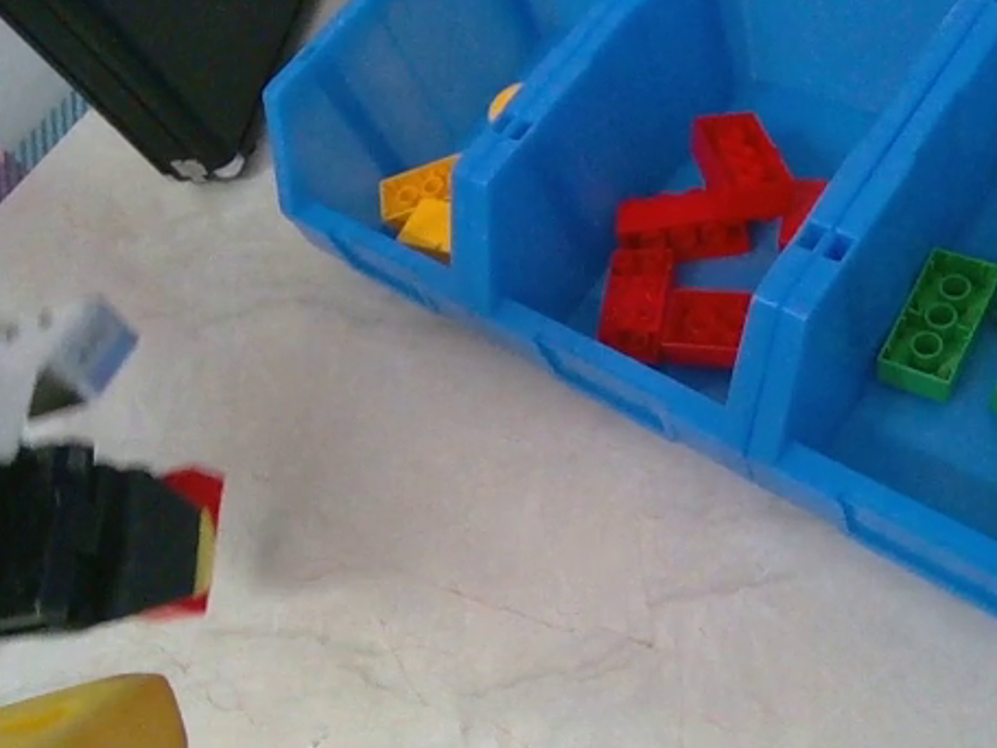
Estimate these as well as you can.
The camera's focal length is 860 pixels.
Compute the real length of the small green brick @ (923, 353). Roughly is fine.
My estimate is 68 millimetres.

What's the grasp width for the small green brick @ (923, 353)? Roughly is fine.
About 33 millimetres, judging by the image.

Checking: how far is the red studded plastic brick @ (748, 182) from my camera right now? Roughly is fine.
410 millimetres.

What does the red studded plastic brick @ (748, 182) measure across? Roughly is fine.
Around 36 millimetres, I'd say.

